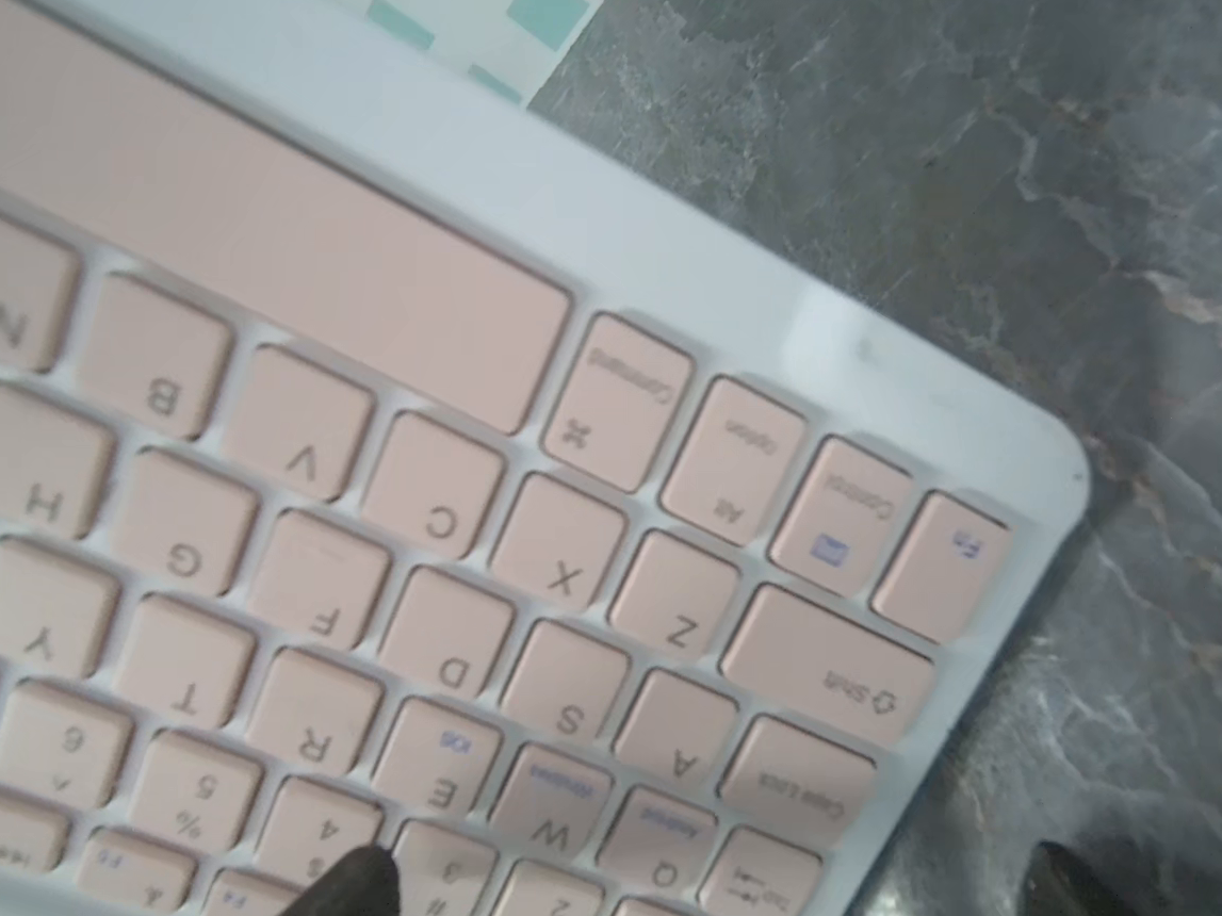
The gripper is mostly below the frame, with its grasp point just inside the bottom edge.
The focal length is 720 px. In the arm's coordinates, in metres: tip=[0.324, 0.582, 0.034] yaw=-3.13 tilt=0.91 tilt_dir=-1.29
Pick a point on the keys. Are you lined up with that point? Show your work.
Keys: pixel (190, 513)
Where the gripper would land if it went straight down: (744, 895)
Error right in the image: about -0.057 m
Error up in the image: about 0.044 m
Image right, in the arm's axes = (cos(yaw), sin(yaw)) = (cos(-3.13), sin(-3.13)) = (-1.000, -0.012)
Image up, in the arm's axes = (-sin(yaw), cos(yaw)) = (0.012, -1.000)
Move = error right * image right + error up * image up = -0.057 * (-1.000, -0.012) + 0.044 * (0.012, -1.000) = (0.058, -0.043) m
Goal = tip + move = (0.324, 0.582) + (0.058, -0.043) = (0.382, 0.539) m
Length of the move = sqrt(0.058^2 + (-0.043)^2) = 0.072 m
Lined up (within 0.02 m)? 0.072 >= 0.02, so no
